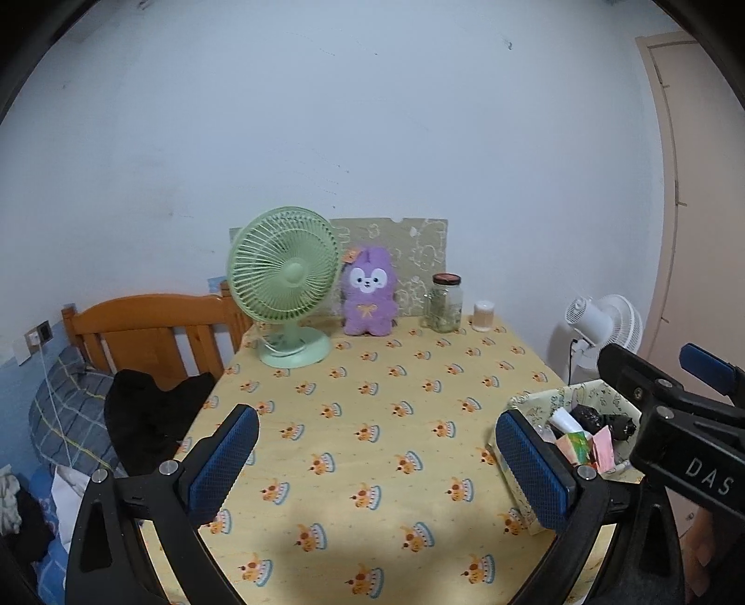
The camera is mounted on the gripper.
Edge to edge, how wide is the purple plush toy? About 4.9 inches.
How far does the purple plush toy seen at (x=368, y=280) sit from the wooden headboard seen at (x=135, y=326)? About 31.7 inches.
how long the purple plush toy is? About 8.6 inches.
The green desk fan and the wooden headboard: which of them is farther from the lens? The wooden headboard.
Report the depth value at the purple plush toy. About 27.1 inches.
